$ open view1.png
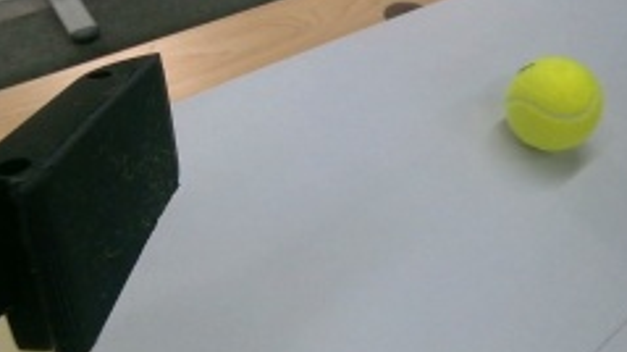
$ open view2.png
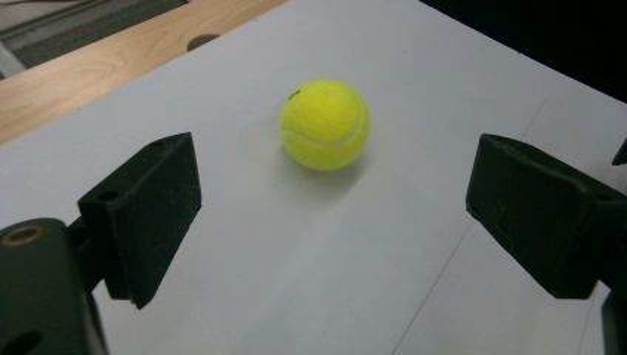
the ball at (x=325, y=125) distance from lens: 20.7 centimeters
